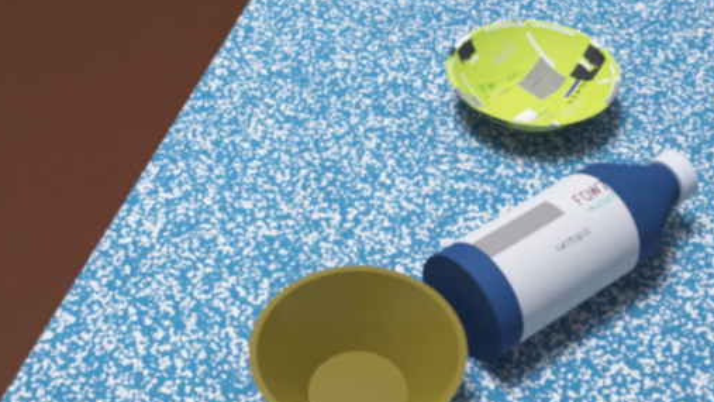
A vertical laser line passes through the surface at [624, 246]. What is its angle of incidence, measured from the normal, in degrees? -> 65
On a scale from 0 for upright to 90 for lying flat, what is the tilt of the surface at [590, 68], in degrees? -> 43
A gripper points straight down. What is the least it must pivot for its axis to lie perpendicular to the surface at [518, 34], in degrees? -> 51
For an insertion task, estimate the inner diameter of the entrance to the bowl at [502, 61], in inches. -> 4.1
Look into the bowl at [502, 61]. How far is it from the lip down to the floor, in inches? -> 1.1
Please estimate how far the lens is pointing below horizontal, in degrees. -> 44
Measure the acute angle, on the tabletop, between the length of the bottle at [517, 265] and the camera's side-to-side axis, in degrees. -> 37
